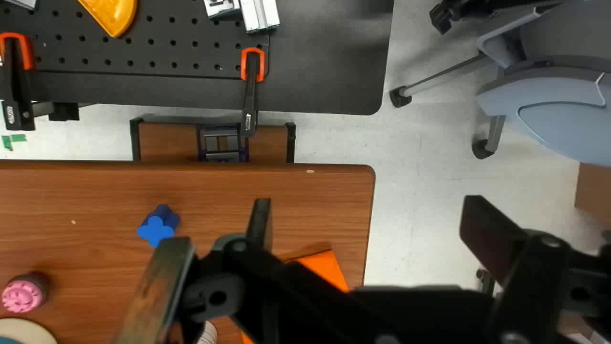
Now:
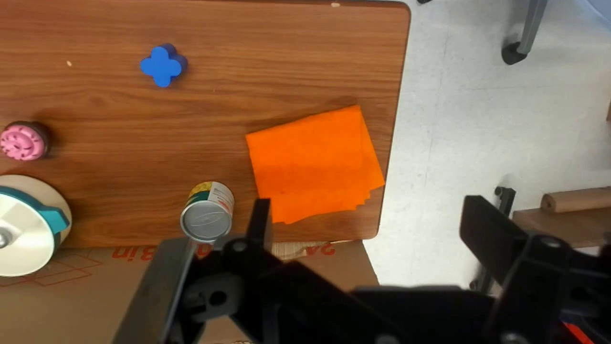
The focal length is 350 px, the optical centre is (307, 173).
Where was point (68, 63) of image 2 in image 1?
[73, 221]
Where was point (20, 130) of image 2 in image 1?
[22, 286]
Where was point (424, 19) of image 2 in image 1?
[399, 119]
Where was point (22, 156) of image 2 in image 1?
[20, 310]
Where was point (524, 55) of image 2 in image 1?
[491, 152]
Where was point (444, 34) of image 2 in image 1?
[419, 132]
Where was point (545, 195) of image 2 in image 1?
hidden
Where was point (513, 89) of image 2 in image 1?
[486, 179]
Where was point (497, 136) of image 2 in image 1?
hidden
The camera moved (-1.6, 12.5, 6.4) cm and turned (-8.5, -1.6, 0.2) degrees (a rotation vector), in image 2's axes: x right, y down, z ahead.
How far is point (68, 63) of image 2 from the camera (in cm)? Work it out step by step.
In image 1: (73, 221)
Lens distortion: small
Corrected for the turn = (73, 221) rotated by (8.5, 1.6, -0.2) degrees = (89, 169)
Shift in y = 169 − 63 = 106 px
Pixels from centre = 169 − 173 = -4 px
Depth = (focal length × move down − pixels from centre × move ahead) ÷ shift = (350 × 12.5 − (-4) × 6.4) ÷ 106 = (4375 − (-25.6)) ÷ 106 = 4400.6 ÷ 106 = 41.5 cm
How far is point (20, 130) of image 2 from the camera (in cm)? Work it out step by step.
In image 1: (22, 286)
Lens distortion: small
Corrected for the turn = (22, 286) rotated by (8.5, 1.6, -0.2) degrees = (48, 230)
Shift in y = 230 − 130 = 100 px
Pixels from centre = 230 − 173 = 57 px
Depth = (focal length × move down − pixels from centre × move ahead) ÷ shift = (350 × 12.5 − 57 × 6.4) ÷ 100 = (4375 − 364.8) ÷ 100 = 4010.2 ÷ 100 = 40.1 cm
